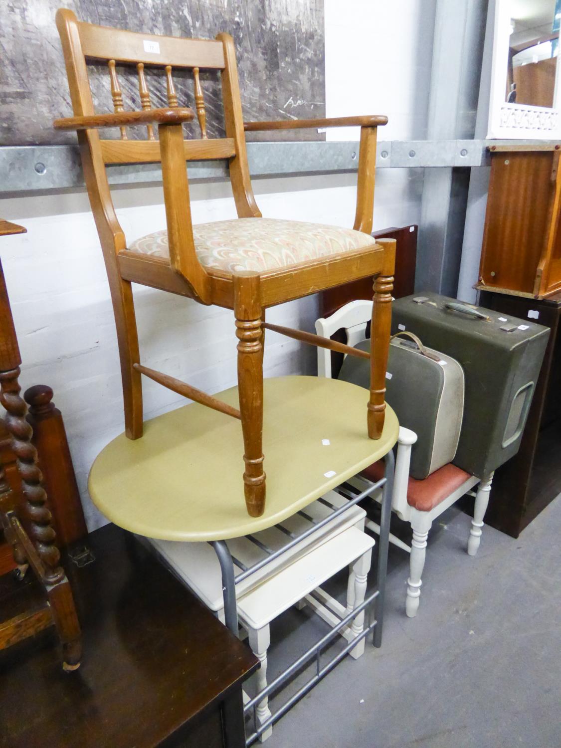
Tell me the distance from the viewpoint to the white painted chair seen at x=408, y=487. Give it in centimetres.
177.6
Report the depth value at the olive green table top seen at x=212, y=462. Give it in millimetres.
1435
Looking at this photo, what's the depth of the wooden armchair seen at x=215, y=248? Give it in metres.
1.264
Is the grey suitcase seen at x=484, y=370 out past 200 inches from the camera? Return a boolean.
False
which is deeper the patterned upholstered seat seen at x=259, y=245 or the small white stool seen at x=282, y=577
small white stool
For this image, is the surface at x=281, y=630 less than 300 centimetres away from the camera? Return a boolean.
True
